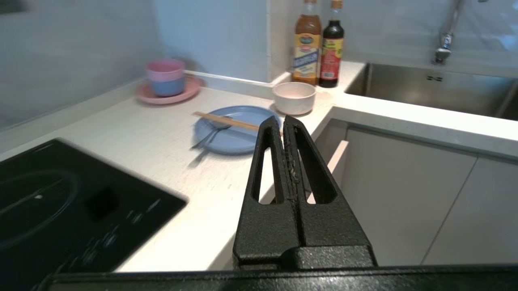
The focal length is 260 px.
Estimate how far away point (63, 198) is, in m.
0.445
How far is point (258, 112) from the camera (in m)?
0.659
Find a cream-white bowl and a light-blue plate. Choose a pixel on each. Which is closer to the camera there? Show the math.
Cream-white bowl: pixel (290, 105), depth ≈ 64.5 cm
Light-blue plate: pixel (232, 142), depth ≈ 57.6 cm
Depths: 57.6 < 64.5
Closer: light-blue plate
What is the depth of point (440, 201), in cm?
72.8
